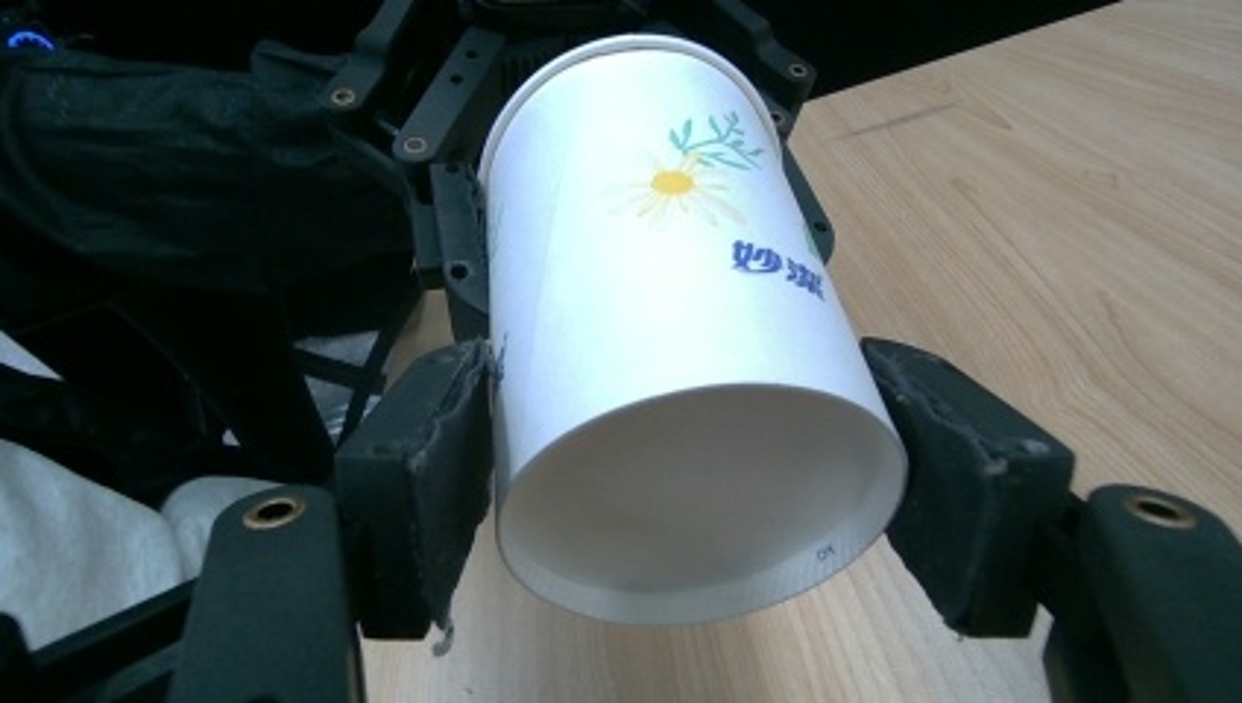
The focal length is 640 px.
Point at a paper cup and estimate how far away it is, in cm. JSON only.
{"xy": [701, 455], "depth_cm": 7.6}
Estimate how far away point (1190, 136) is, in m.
0.335
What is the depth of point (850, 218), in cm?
36.4
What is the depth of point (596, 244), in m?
0.096
